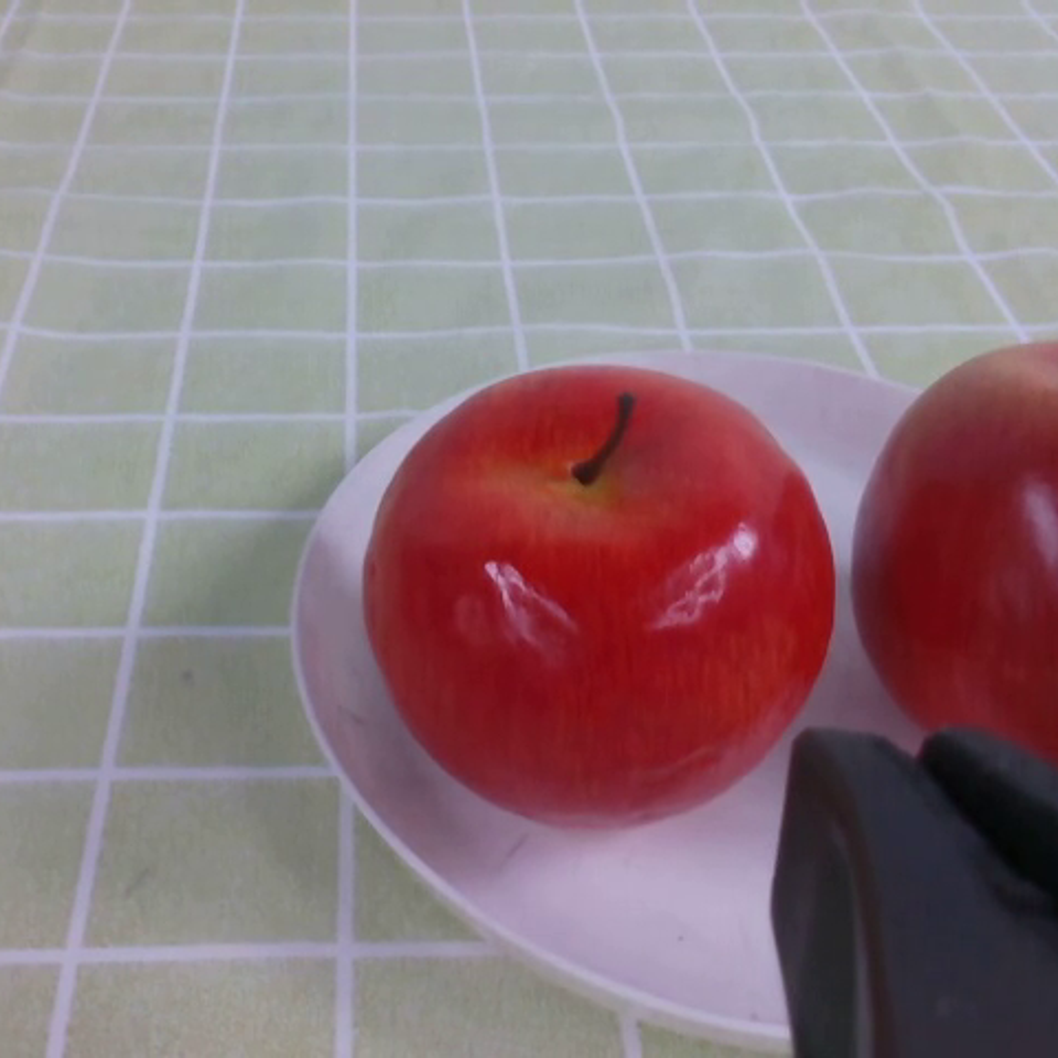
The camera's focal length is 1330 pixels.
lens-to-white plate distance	23.9 centimetres.
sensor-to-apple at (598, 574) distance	20.7 centimetres.
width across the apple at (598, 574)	7.9 centimetres.
